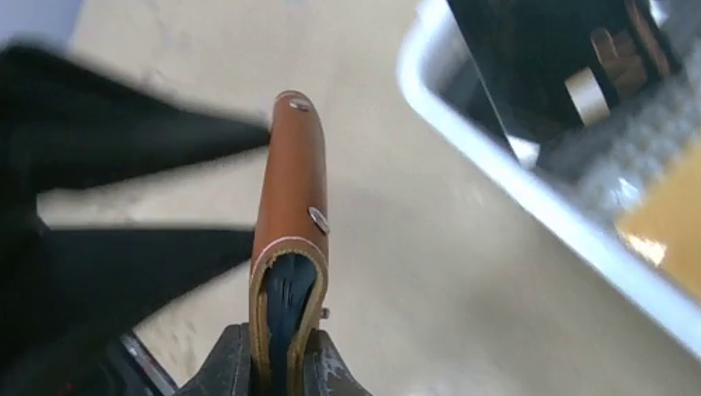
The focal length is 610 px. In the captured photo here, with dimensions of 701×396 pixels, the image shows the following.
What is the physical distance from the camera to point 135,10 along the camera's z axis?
19.75 inches

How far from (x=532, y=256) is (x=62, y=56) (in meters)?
0.180

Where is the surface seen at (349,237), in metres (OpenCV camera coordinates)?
(-0.002, 0.020, 0.302)

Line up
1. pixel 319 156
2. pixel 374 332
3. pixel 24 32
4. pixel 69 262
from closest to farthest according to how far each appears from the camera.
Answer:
pixel 319 156, pixel 69 262, pixel 374 332, pixel 24 32

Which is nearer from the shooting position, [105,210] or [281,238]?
[281,238]

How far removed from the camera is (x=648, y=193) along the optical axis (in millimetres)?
188

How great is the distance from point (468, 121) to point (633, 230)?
2.64 inches

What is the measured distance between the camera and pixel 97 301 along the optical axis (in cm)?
17.3

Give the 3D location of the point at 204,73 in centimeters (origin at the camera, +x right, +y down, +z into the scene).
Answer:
(-10.0, -8.5, 41.3)

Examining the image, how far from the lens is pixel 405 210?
0.284 m

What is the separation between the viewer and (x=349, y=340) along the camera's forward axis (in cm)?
28.8

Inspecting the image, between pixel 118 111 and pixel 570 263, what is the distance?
0.167 meters

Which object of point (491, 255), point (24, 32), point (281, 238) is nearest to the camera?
point (281, 238)

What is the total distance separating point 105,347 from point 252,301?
81mm

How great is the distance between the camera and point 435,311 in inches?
10.34

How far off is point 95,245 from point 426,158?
0.151 m

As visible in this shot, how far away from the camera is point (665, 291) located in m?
0.171

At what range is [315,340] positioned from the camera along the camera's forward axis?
0.393ft

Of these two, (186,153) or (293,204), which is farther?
(186,153)

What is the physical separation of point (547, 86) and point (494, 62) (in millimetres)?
22

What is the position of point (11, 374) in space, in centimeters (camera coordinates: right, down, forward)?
(-8.9, 4.6, 14.9)

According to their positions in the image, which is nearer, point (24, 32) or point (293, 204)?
point (293, 204)

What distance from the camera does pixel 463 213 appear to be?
26.4 centimetres
